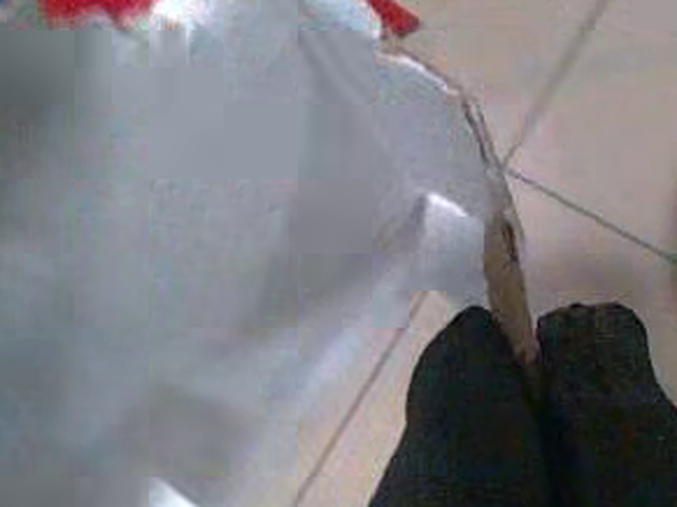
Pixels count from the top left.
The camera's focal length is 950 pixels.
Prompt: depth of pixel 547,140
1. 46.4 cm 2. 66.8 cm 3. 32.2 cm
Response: 2

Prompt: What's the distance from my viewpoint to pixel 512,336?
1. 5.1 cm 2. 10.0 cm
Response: 2

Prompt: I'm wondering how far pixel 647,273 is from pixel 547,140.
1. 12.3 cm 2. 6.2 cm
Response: 1

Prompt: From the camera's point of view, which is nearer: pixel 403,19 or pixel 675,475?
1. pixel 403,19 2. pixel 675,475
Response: 2

